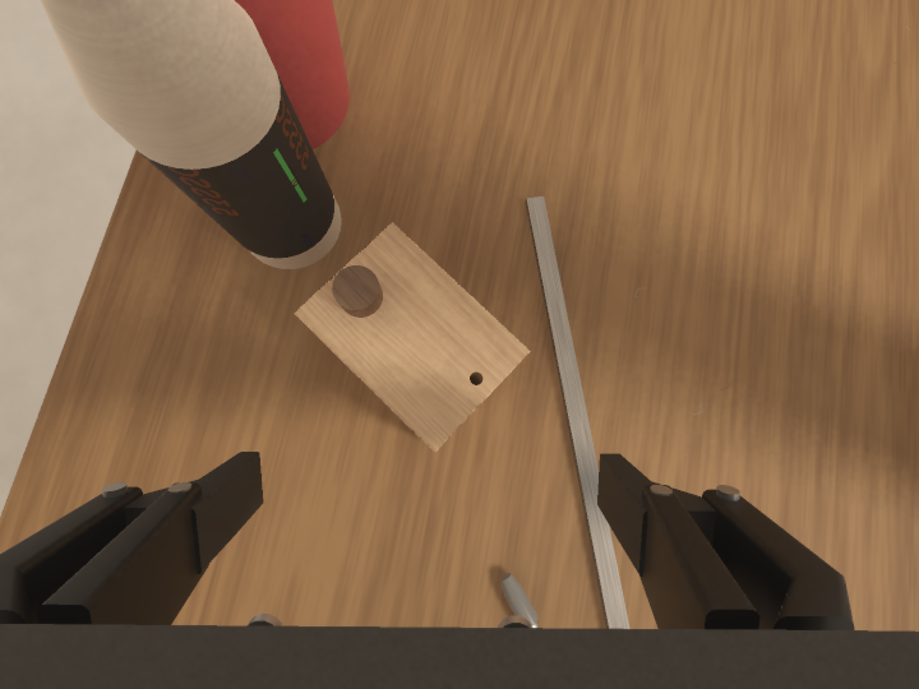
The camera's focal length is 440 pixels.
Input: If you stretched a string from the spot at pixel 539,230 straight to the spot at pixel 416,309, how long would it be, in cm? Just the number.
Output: 9
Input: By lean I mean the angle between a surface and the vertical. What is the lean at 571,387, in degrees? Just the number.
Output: 89
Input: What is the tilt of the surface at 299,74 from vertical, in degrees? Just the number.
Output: 2
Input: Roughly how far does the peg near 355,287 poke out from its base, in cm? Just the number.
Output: 1
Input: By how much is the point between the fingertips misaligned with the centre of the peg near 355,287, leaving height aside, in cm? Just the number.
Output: 7
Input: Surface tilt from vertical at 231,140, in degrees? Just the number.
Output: 0
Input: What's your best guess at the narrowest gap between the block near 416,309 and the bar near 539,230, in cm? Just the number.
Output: 2
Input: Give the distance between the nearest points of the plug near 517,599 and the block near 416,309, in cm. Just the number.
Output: 6
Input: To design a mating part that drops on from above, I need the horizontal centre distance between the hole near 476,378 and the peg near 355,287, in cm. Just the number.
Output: 5
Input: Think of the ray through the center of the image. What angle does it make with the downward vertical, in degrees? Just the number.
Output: 10
